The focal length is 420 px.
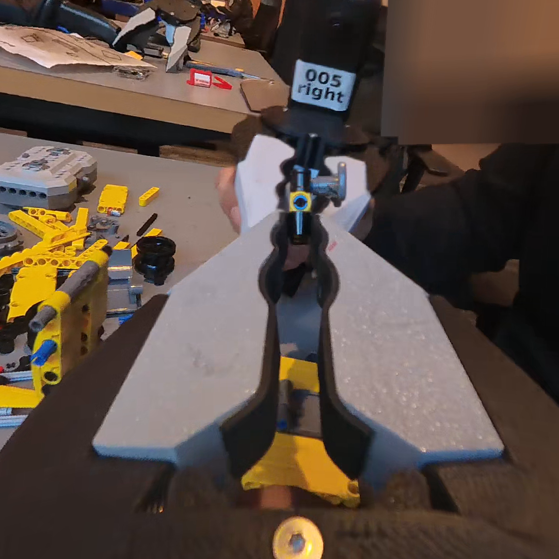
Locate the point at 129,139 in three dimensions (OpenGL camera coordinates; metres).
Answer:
(-0.211, 0.204, -0.599)

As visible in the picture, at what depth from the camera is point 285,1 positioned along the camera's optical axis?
1.213m

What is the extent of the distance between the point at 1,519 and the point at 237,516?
0.107 ft

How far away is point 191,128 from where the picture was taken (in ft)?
1.900

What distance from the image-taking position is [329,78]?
26.2 cm

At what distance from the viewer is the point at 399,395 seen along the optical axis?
0.239ft

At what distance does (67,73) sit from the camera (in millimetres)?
544

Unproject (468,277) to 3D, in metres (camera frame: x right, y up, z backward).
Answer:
(0.190, 0.003, -0.402)

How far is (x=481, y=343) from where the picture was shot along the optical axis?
0.081m

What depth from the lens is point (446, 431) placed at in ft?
0.219

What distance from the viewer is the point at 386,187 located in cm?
98.1

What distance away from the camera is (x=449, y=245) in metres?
0.366

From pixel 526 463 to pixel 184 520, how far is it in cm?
5.0

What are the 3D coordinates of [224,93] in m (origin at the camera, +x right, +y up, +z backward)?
(-0.083, 0.299, -0.654)
